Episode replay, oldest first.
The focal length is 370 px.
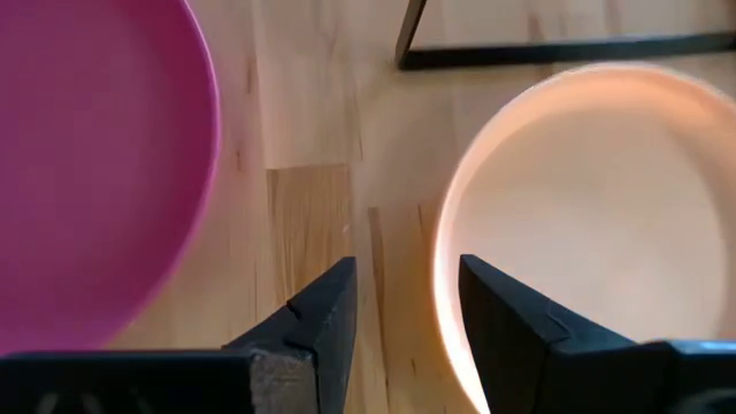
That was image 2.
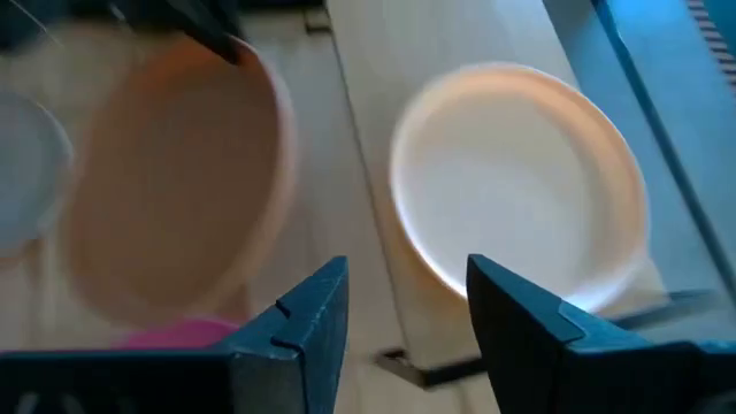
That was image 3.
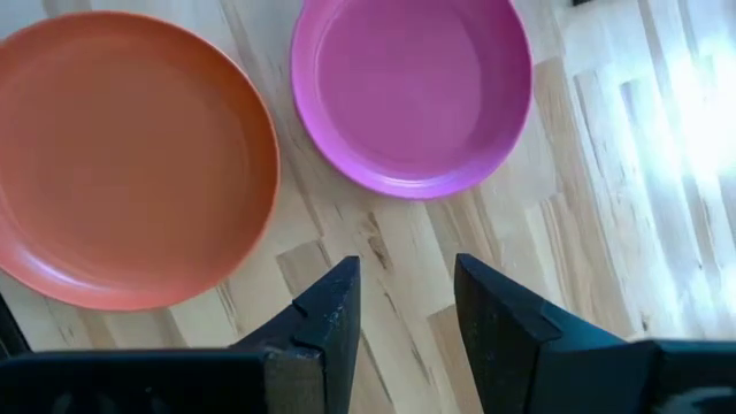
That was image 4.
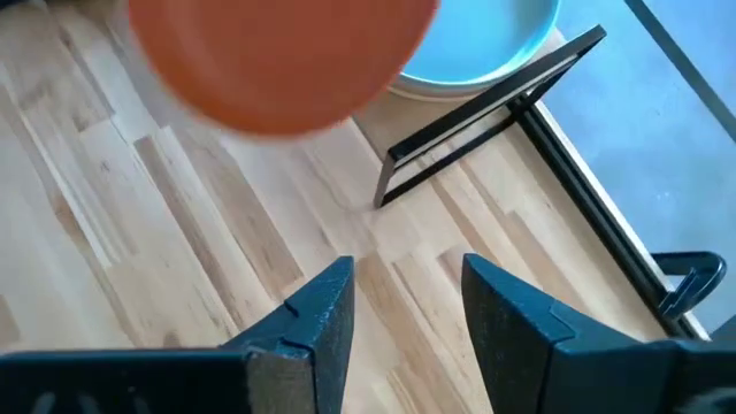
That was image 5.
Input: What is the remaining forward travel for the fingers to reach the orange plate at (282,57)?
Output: 12.0 centimetres.
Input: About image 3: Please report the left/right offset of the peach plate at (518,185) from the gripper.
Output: Right: 9.4 centimetres.
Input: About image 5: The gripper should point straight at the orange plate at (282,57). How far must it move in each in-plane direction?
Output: Left: 6.1 centimetres, up: 6.1 centimetres.
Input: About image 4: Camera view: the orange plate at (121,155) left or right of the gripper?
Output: Left.
